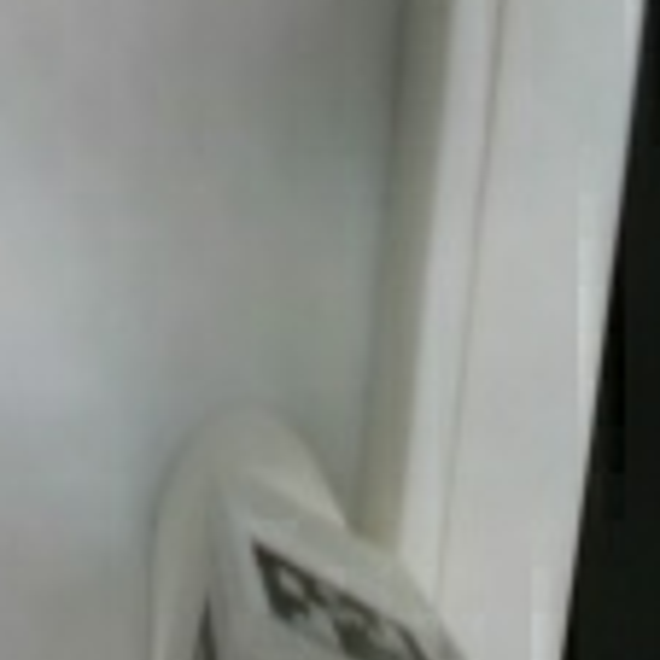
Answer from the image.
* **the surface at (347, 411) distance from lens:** 161 millimetres
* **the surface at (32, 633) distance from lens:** 154 millimetres
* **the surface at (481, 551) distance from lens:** 141 millimetres
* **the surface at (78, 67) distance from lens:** 149 millimetres
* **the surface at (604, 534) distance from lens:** 176 millimetres
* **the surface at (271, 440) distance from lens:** 154 millimetres
